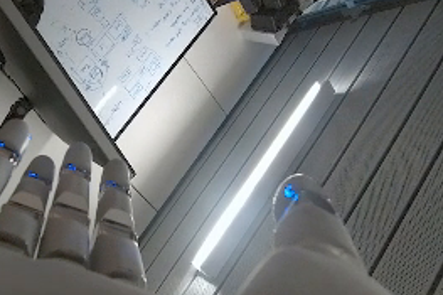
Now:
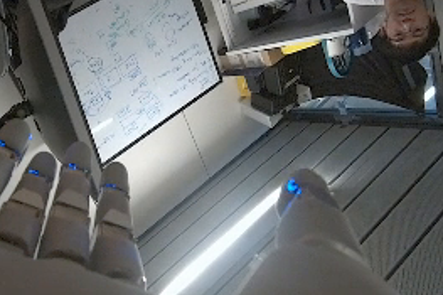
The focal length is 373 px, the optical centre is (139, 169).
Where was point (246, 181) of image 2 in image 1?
[264, 108]
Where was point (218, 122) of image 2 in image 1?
[222, 56]
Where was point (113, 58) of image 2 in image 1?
[101, 24]
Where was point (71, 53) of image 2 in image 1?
[57, 32]
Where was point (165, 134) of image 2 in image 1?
[172, 85]
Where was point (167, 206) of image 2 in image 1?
[191, 156]
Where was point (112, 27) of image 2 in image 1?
out of view
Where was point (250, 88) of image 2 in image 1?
[247, 11]
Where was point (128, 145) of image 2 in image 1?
[138, 108]
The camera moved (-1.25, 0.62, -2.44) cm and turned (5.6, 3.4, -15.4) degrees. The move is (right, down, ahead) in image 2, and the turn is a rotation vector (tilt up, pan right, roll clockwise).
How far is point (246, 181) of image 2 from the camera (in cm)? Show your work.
In image 1: (264, 108)
Lens distortion: small, but non-square pixels can throw off triangulation
Estimated depth ~ 274.6 cm
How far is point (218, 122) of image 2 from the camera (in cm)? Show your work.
In image 1: (222, 56)
Lens distortion: small, but non-square pixels can throw off triangulation
Estimated depth ~ 303.7 cm
